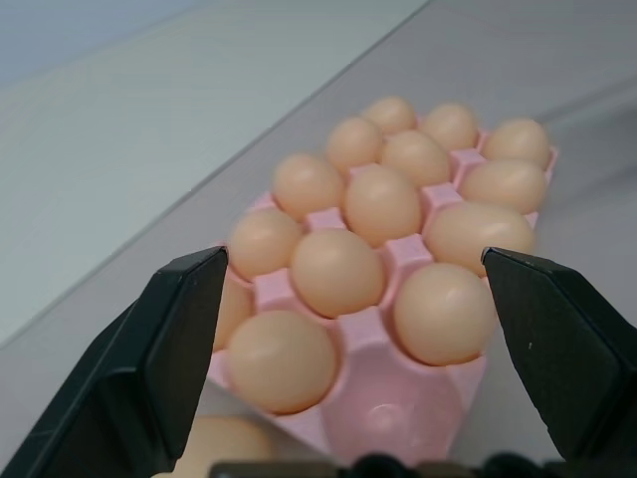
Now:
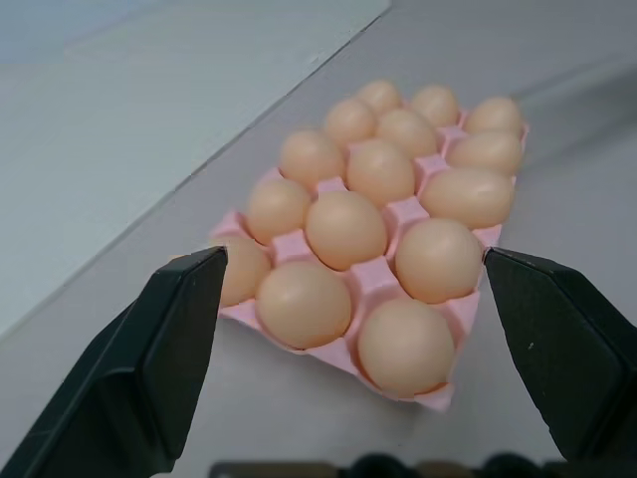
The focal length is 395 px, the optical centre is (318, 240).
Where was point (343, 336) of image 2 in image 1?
[321, 402]
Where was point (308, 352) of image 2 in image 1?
[279, 419]
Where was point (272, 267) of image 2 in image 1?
[251, 312]
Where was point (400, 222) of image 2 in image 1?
[399, 265]
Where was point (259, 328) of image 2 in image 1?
[227, 386]
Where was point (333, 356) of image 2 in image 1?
[306, 427]
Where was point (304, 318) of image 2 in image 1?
[276, 379]
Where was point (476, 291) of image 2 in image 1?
[482, 355]
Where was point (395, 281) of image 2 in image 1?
[387, 337]
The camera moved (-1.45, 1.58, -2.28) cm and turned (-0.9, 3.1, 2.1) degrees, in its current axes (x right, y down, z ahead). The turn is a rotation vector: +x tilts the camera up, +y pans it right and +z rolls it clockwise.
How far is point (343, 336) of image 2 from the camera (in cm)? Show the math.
In image 1: (321, 402)
Lens distortion: small
With the camera's turn undone = (321, 402) rotated by (0.9, -3.1, -2.1) degrees = (305, 395)
Shift in y = 395 - 336 = 59 px
Pixels from centre = 395 - 240 = 155 px
Depth = (focal length × move down - pixels from centre × move ahead) / shift = (395 × 1.58 - 155 × (-2.28)) / 59 = (624.1 - (-353.4)) / 59 = 977.5 / 59 = 16.6 cm
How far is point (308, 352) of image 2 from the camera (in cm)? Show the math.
In image 1: (279, 419)
Lens distortion: small
With the camera's turn undone = (279, 419) rotated by (0.9, -3.1, -2.1) degrees = (264, 414)
Shift in y = 414 - 352 = 62 px
Pixels from centre = 414 - 240 = 174 px
Depth = (focal length × move down - pixels from centre × move ahead) / shift = (395 × 1.58 - 174 × (-2.28)) / 62 = (624.1 - (-396.72)) / 62 = 1020.82 / 62 = 16.5 cm
